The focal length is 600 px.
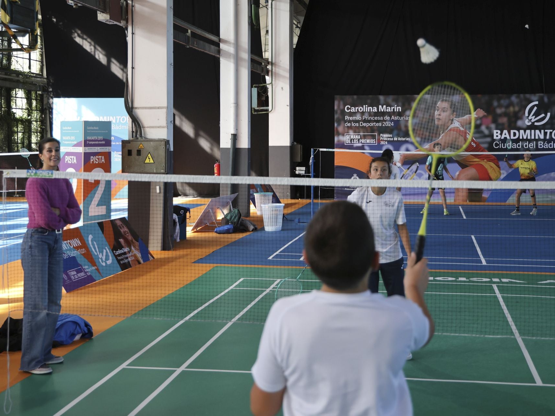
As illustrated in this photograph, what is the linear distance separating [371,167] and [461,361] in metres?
2.02

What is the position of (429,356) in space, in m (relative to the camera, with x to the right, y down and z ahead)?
(1.45, 1.42, 5.78)

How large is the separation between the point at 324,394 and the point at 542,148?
2204cm

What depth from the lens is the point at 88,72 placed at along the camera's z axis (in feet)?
82.7

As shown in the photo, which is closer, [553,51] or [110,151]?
[110,151]

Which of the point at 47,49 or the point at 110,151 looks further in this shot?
the point at 47,49

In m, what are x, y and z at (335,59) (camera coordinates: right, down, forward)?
(2.27, -5.79, 23.58)

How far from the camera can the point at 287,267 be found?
10.1 meters

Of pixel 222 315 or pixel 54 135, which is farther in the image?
pixel 54 135

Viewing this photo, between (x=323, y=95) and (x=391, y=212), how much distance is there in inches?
760

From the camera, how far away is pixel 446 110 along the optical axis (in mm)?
19619

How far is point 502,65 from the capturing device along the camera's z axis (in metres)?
22.3

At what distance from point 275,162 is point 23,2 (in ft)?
56.3

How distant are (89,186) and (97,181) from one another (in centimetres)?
28

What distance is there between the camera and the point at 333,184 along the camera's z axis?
172 inches

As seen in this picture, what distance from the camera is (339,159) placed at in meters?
22.9

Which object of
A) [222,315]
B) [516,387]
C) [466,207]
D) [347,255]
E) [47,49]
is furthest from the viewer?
[47,49]

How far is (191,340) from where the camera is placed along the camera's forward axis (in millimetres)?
6246

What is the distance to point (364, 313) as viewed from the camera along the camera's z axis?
1633 millimetres

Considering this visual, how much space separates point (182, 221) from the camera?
13.1 metres

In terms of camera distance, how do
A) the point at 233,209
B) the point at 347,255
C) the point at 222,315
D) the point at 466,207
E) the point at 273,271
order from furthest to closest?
1. the point at 466,207
2. the point at 233,209
3. the point at 273,271
4. the point at 222,315
5. the point at 347,255

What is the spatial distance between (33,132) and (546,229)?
2091 cm

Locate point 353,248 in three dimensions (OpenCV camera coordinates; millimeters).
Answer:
(208, 110, 1657)
